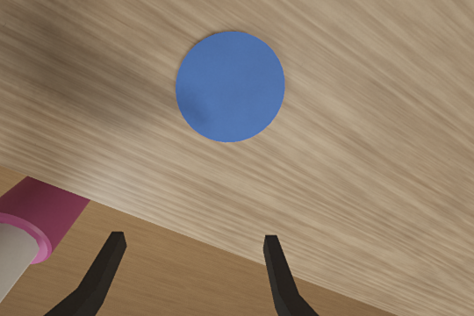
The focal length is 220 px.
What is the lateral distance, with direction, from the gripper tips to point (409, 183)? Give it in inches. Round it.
About 8 in to the right.
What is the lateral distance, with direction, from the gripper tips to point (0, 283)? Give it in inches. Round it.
About 8 in to the left.
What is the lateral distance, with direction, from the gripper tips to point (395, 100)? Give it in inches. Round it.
About 6 in to the right.
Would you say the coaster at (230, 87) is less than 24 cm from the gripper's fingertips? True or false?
true
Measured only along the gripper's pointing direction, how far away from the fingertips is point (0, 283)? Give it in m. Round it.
Point (0, 283) is 0.04 m ahead.
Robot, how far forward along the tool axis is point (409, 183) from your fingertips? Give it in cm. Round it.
Point (409, 183): 12 cm.
